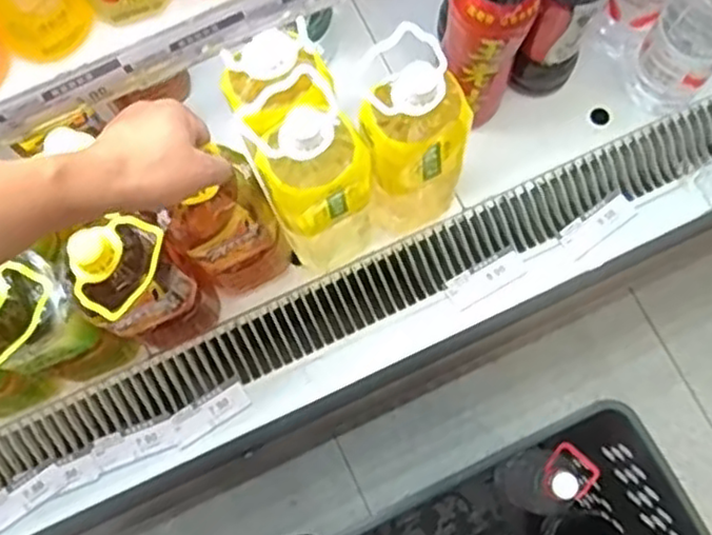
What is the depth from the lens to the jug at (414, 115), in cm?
80.7
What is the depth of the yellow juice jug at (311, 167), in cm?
80.2
